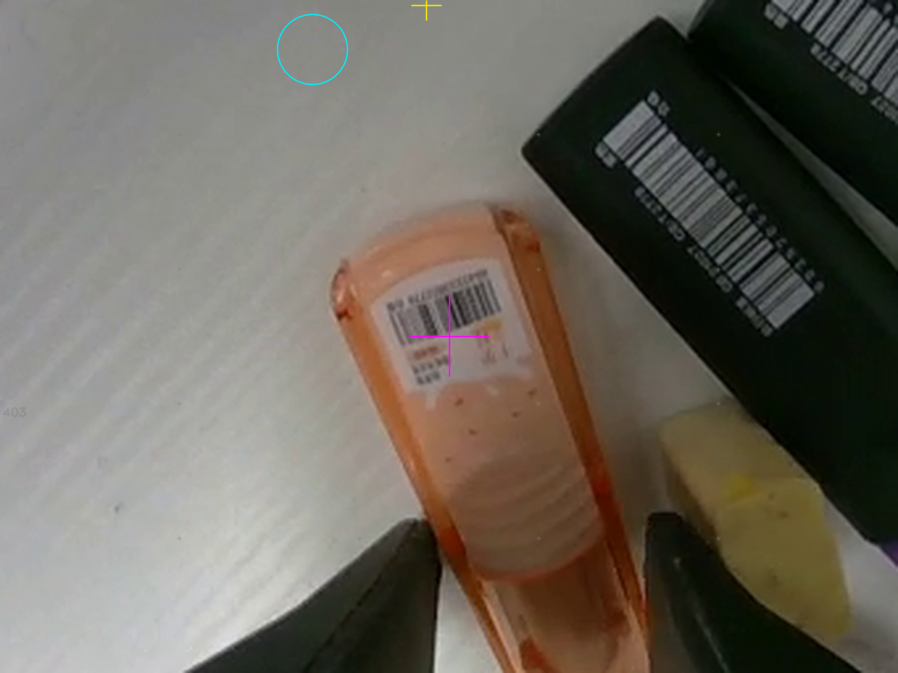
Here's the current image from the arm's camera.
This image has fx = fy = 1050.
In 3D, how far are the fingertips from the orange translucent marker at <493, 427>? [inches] That's about 1.0 inches.
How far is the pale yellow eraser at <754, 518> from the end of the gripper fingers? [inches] The pale yellow eraser at <754, 518> is 1.6 inches away.
